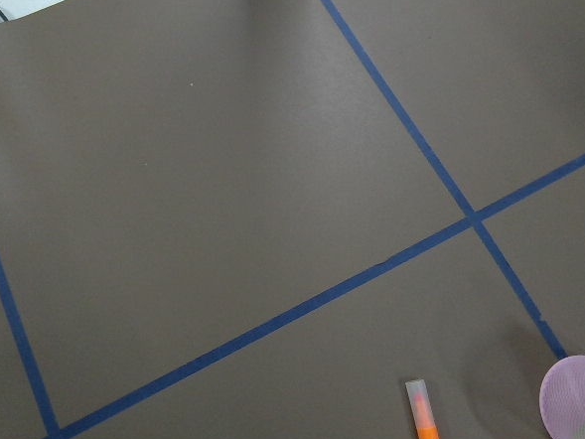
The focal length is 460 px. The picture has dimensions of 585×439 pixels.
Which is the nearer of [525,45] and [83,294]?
[83,294]

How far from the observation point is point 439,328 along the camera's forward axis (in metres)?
0.398

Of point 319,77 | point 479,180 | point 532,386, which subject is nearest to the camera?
point 532,386

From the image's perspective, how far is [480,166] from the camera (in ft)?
1.444

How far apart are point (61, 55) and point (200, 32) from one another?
142mm

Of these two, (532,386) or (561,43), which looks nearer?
(532,386)

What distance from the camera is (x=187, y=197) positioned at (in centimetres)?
42.9

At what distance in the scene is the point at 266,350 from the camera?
0.392m

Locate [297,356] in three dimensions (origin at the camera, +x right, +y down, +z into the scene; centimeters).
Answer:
(0.4, 11.6, 39.1)

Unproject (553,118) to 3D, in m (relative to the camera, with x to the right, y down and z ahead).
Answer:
(0.261, -0.101, 0.455)

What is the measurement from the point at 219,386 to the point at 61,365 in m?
0.133

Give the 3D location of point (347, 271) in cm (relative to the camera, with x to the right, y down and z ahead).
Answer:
(4.9, 4.7, 41.1)

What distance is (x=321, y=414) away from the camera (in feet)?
1.242

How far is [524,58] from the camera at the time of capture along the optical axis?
1.555 ft

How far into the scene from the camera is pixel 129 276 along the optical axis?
408mm

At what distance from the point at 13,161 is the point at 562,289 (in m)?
0.518

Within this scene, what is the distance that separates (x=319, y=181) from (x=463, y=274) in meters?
0.155

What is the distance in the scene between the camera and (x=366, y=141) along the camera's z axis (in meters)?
0.446

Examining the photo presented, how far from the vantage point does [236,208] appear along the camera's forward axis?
0.426 metres

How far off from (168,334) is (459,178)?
30.1cm

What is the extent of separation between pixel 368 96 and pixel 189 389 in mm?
318

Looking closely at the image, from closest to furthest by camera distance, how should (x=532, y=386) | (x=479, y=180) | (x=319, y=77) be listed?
(x=532, y=386) < (x=479, y=180) < (x=319, y=77)

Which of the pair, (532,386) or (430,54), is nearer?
(532,386)
